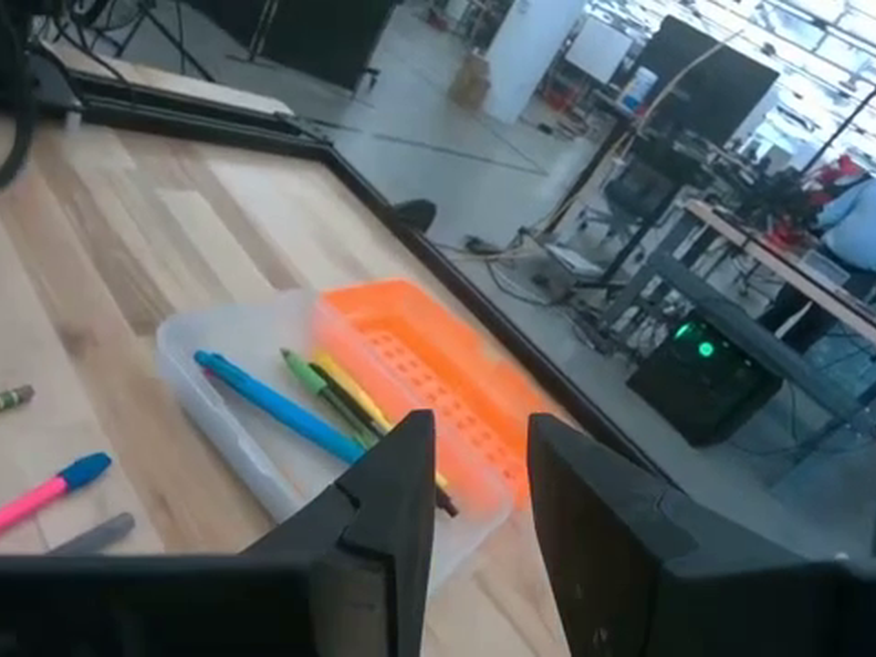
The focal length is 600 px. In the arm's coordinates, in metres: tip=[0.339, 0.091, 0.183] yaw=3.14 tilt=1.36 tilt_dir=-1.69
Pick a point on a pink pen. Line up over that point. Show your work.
Pink pen: at (79, 475)
Going straight down, the gripper lands: below the picture
Offset right in the picture ≈ -0.085 m
Offset up in the picture ≈ 0.112 m
Picture right, in the arm's axes = (cos(yaw), sin(yaw)) = (cos(3.14), sin(3.14)) = (-1.000, 0.002)
Picture up, in the arm's axes = (-sin(yaw), cos(yaw)) = (-0.002, -1.000)
Move = offset right × picture right + offset up × picture up = -0.085 × (-1.000, 0.002) + 0.112 × (-0.002, -1.000) = (0.085, -0.112) m
Goal = tip + move = (0.339, 0.091) + (0.085, -0.112) = (0.424, -0.021) m
Length of the move = √(0.085² + (-0.112)²) = 0.141 m
Lined up before moving (within 0.02 m)? 0.141 ≥ 0.02, so no
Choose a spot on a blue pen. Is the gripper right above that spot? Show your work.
Blue pen: at (245, 384)
Going straight down, the gripper lands: below the picture
Offset right in the picture ≈ -0.029 m
Offset up in the picture ≈ 0.208 m
Picture right, in the arm's axes = (cos(yaw), sin(yaw)) = (cos(3.14), sin(3.14)) = (-1.000, 0.002)
Picture up, in the arm's axes = (-sin(yaw), cos(yaw)) = (-0.002, -1.000)
Move = offset right × picture right + offset up × picture up = -0.029 × (-1.000, 0.002) + 0.208 × (-0.002, -1.000) = (0.029, -0.208) m
Goal = tip + move = (0.339, 0.091) + (0.029, -0.208) = (0.368, -0.117) m
Length of the move = √(0.029² + (-0.208)²) = 0.210 m
Lined up (within 0.02 m)? 0.210 ≥ 0.02, so no
